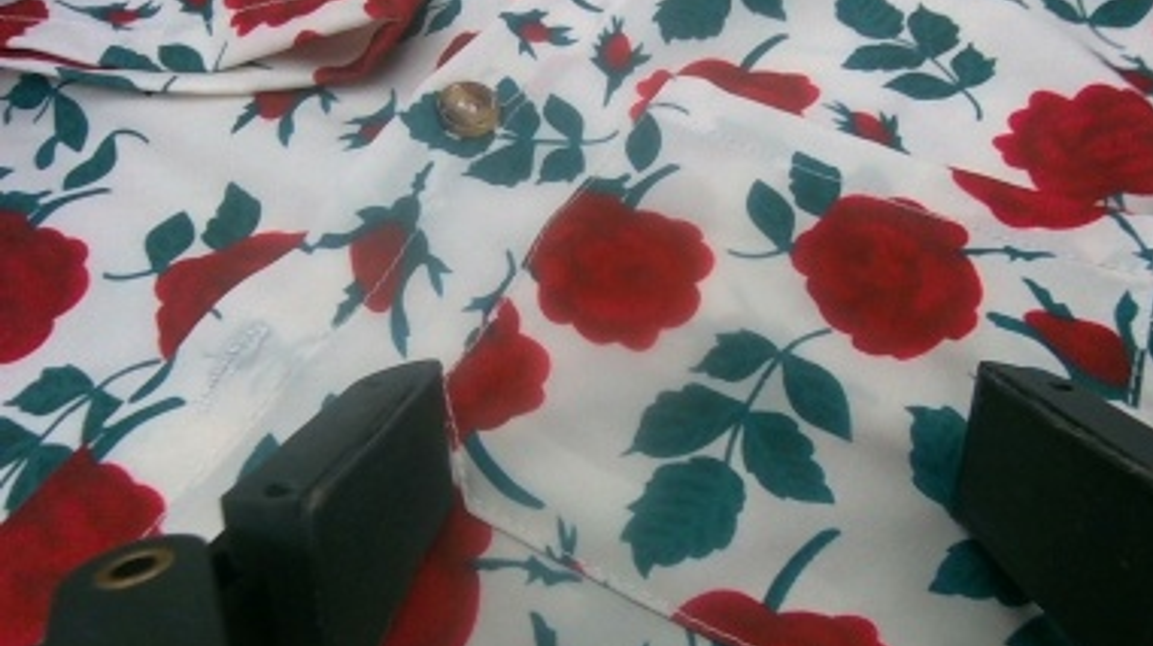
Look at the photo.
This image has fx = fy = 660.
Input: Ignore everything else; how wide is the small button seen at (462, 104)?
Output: About 1.2 cm
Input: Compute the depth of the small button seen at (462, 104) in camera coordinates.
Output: About 13.7 cm
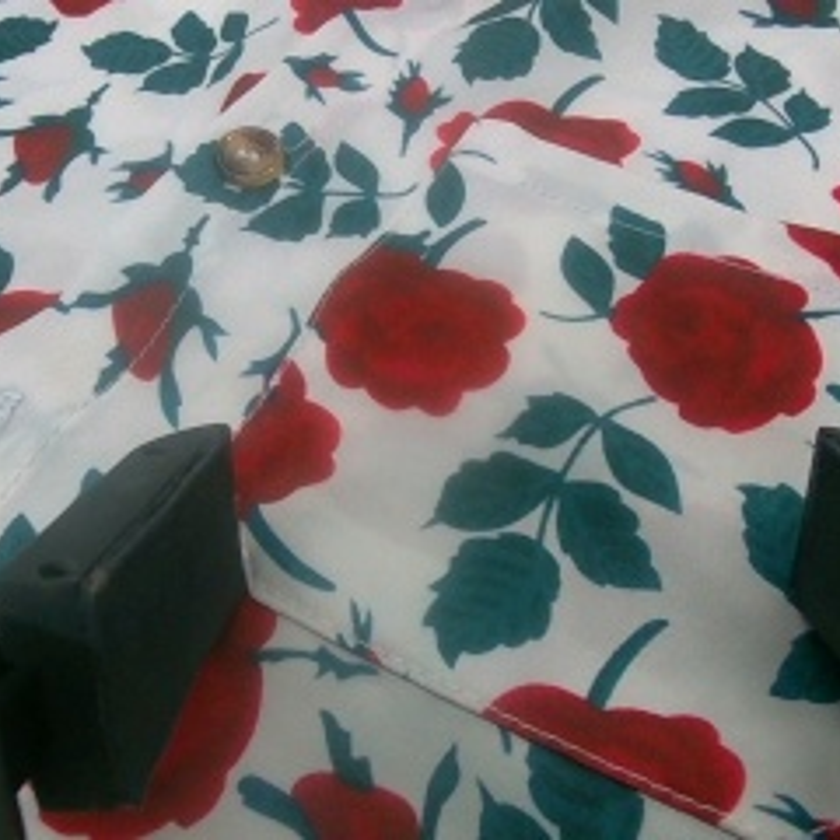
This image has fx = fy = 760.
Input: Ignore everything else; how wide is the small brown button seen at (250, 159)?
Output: About 1.2 cm
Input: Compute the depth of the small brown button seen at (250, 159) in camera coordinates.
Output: About 14.4 cm
